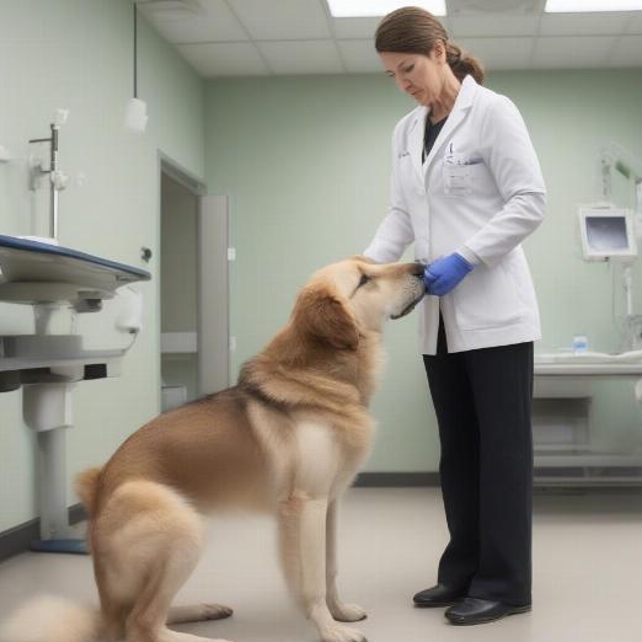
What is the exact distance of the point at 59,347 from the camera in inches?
119

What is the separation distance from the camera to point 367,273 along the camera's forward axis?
7.39ft

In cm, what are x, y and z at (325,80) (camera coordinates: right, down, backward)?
(3, -158, -577)

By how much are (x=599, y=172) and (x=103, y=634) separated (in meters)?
4.46

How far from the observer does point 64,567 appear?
3101mm

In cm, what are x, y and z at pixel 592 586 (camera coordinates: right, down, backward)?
(88, 86, -281)

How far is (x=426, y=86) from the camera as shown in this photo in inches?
95.2

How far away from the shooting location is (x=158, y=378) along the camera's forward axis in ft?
16.4

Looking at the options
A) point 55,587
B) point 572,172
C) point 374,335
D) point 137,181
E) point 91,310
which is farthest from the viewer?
point 572,172

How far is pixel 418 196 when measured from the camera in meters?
2.51

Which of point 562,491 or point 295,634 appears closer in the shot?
point 295,634

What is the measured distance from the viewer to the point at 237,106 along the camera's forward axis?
584 centimetres

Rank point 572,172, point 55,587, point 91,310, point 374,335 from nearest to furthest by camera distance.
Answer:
point 374,335, point 55,587, point 91,310, point 572,172

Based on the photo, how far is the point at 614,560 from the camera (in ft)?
10.5

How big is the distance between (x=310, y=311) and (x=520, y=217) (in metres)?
0.63

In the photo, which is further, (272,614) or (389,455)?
(389,455)

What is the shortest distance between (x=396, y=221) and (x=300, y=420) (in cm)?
85

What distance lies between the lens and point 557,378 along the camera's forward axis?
419cm

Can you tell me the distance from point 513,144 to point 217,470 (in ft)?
3.79

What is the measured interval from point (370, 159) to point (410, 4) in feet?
4.16

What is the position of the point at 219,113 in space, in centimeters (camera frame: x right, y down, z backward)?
(-68, -138, -585)

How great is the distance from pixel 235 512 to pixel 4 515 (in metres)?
1.52
